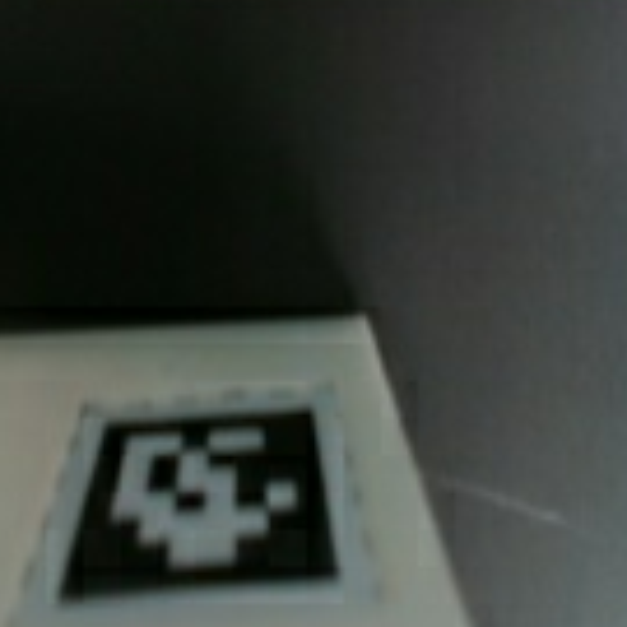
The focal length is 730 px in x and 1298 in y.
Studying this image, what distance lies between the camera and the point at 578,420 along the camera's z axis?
3.79 inches

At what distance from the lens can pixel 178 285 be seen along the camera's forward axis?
3.52 inches

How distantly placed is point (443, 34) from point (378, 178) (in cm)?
1.2

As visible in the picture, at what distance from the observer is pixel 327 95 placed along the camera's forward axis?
0.09m

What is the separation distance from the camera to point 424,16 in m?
0.09

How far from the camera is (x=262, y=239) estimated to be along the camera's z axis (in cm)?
9.0

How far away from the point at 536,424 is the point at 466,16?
31 mm

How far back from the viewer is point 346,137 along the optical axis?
0.09 m

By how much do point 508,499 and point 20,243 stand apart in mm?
64

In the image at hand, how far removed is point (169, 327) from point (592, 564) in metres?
0.06

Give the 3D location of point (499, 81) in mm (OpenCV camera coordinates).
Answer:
(22, -16, 89)

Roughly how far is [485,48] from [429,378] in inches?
0.94

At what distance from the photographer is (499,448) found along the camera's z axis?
9.6 centimetres

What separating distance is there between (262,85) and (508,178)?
31 millimetres

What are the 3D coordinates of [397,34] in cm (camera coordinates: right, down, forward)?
(1.0, -1.9, 8.7)

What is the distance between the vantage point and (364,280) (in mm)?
91

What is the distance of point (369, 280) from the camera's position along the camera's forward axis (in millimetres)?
92

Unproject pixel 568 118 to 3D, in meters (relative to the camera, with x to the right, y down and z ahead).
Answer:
(0.031, -0.013, 0.091)
